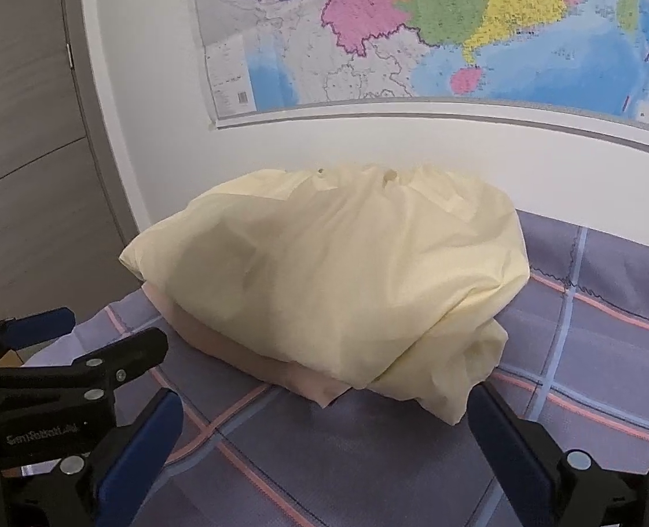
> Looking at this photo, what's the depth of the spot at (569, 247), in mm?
279mm.
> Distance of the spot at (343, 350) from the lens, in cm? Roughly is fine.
19cm.
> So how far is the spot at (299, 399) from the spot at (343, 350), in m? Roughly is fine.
0.06m.
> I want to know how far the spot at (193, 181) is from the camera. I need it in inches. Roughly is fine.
32in.
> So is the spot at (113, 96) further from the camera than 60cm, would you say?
Yes.
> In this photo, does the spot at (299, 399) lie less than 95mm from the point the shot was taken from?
No.
